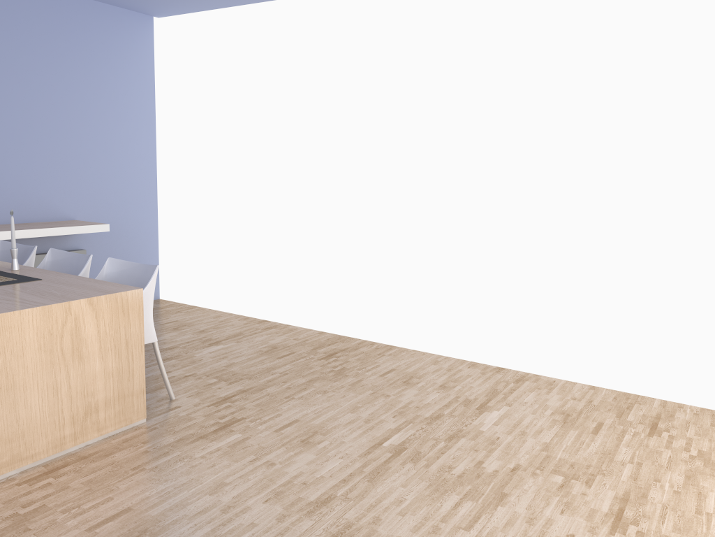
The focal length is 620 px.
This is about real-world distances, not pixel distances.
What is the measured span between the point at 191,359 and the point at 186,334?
2.22ft

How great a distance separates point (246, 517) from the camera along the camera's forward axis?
7.91 feet

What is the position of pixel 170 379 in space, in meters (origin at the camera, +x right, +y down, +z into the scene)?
(-1.19, 0.70, 3.92)

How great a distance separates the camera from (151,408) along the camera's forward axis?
3451 mm

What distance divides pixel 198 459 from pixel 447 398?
155cm

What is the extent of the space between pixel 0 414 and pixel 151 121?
3896 millimetres

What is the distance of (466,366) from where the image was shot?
4368 millimetres

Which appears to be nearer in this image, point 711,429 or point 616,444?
point 616,444

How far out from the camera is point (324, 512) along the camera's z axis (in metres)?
2.47

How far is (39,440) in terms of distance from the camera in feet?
9.09

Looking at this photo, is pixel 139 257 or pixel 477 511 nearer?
pixel 477 511

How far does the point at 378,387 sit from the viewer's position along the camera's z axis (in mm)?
3886

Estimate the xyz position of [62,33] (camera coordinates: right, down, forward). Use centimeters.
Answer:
(-242, -192, 507)

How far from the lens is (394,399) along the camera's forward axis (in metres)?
3.69

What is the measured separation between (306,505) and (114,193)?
13.4 ft

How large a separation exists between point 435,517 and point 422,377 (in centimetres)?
167

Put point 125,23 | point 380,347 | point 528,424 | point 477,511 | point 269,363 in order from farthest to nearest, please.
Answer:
point 125,23
point 380,347
point 269,363
point 528,424
point 477,511

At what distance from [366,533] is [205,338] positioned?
2.86 m

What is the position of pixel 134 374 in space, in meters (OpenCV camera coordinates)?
(-1.14, 0.54, 3.17)

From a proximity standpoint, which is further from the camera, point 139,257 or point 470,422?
point 139,257

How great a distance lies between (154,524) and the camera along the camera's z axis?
7.72ft

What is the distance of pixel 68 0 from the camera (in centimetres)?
509

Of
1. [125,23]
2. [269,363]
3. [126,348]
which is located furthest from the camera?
[125,23]
